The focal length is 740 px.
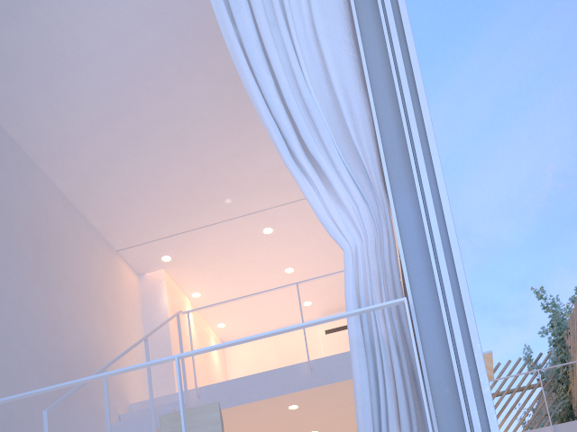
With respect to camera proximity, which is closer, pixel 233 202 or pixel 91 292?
pixel 91 292

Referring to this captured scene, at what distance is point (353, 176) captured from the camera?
2.44m

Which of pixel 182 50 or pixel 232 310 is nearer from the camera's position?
pixel 182 50

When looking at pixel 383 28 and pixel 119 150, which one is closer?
pixel 383 28

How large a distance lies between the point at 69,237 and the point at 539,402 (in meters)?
6.52

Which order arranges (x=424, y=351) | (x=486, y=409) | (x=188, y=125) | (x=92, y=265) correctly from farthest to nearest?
(x=92, y=265), (x=188, y=125), (x=424, y=351), (x=486, y=409)

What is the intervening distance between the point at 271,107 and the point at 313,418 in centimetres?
223

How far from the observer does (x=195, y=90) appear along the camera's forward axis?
13.1 feet

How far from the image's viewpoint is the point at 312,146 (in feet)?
8.28

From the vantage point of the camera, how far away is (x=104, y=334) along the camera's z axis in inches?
168

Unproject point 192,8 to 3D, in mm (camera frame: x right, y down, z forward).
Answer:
(-382, -786, 3659)

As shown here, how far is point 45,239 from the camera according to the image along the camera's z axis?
402 cm

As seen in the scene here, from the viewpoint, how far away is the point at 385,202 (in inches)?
93.0

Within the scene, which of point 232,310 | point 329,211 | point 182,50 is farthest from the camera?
point 232,310

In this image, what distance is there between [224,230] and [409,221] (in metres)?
2.68

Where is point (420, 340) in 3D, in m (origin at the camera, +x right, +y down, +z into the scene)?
(0.34, 0.31, 1.97)

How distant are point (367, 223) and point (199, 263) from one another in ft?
9.33

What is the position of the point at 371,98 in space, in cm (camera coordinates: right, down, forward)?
(25, -32, 243)

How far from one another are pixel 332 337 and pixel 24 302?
8.50 ft

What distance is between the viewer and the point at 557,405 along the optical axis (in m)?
7.55

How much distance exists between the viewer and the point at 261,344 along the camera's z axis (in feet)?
19.0

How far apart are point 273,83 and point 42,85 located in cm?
156

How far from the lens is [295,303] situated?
5.58 metres
